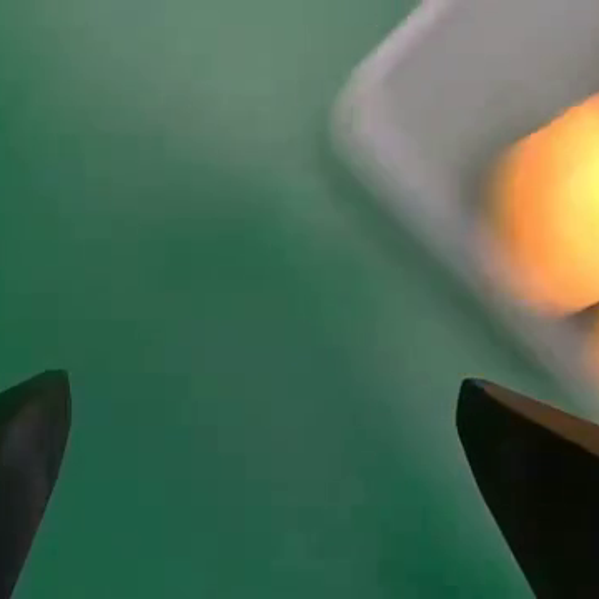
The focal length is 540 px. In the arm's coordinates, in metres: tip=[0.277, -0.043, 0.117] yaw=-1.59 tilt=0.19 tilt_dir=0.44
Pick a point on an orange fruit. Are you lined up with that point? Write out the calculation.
Orange fruit: at (589, 182)
Where the gripper would land: (270, 292)
Gap right in the image ≈ 0.101 m
Gap up in the image ≈ 0.044 m
Image right, in the arm's axes = (cos(yaw), sin(yaw)) = (cos(-1.59), sin(-1.59)) = (-0.019, -1.000)
Image up, in the arm's axes = (-sin(yaw), cos(yaw)) = (1.000, -0.019)
Move = gap right × image right + gap up × image up = 0.101 × (-0.019, -1.000) + 0.044 × (1.000, -0.019) = (0.042, -0.102) m
Target = tip + move = (0.277, -0.043) + (0.042, -0.102) = (0.319, -0.145) m
Length of the move = √(0.042² + (-0.102)²) = 0.110 m
Lined up (within 0.02 m)? 0.110 ≥ 0.02, so no
